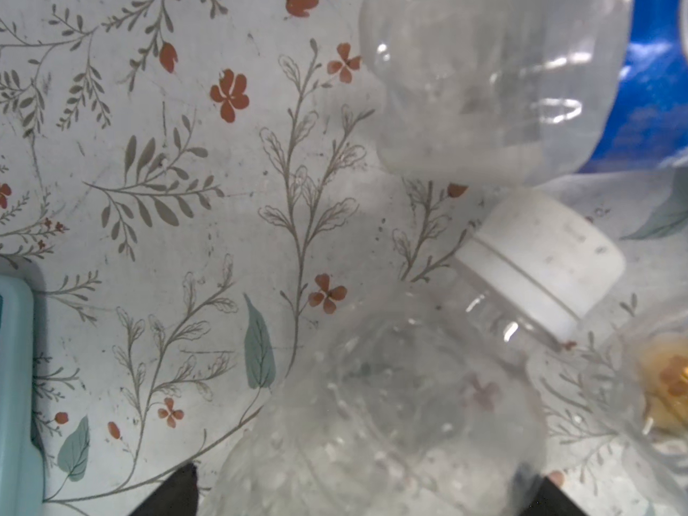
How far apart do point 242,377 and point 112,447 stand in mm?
77

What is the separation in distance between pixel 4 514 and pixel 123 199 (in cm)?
13.7

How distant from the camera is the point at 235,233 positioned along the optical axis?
5.62 inches

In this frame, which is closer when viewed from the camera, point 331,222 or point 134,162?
point 331,222

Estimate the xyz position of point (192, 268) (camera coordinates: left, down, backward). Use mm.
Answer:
(61, 4, -148)

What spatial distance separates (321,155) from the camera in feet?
0.434

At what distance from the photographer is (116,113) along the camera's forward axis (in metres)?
0.156

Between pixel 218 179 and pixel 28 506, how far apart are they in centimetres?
17.1

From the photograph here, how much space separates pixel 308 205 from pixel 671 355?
0.406ft

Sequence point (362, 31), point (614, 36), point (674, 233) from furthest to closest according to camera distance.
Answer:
point (362, 31) > point (674, 233) > point (614, 36)

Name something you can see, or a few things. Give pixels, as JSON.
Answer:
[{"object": "clear white-capped bottle", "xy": [372, 382]}]

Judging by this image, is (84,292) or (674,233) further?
(84,292)

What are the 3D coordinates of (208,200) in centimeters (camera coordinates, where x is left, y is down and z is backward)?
(5.3, -2.1, -14.6)

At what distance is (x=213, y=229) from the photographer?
14.5cm

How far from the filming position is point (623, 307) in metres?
0.107

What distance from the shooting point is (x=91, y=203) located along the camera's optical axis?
0.161 meters

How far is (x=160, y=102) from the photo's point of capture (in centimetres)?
15.0

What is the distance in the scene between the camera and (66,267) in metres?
0.166
